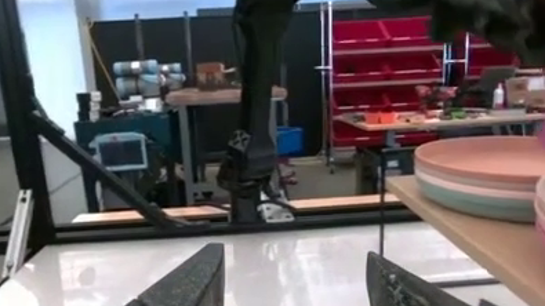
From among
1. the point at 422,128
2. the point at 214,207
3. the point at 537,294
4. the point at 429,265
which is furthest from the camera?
the point at 422,128

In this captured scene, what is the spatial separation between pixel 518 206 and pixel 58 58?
163.33 inches

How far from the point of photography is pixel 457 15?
44.3cm

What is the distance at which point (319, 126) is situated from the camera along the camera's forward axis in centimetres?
402.8

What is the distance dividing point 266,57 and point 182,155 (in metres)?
2.267

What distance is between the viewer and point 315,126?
13.181 ft

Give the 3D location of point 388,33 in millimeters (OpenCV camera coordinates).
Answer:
(997, -1027, 4009)

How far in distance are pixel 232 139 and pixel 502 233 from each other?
0.475 meters

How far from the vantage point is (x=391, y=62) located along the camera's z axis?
403.2 cm

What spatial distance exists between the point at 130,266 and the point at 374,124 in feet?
8.454

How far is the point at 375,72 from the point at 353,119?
86.4cm

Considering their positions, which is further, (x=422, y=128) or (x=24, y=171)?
(x=422, y=128)

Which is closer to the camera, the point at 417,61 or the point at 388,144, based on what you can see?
the point at 388,144

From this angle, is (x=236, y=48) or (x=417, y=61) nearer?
(x=236, y=48)

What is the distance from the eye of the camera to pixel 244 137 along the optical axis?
72.7 centimetres

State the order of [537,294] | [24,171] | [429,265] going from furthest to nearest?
[24,171] > [429,265] > [537,294]

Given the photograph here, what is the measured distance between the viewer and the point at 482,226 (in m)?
0.358

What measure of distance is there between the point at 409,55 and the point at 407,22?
0.281 meters

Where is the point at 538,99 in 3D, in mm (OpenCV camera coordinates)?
(1916, -377, 3355)

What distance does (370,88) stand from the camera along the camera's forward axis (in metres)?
4.008

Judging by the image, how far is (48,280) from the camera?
0.600m

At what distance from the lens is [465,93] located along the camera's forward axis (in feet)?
11.218

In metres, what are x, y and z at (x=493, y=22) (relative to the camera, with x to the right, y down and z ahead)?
(0.191, -0.113, 0.407)
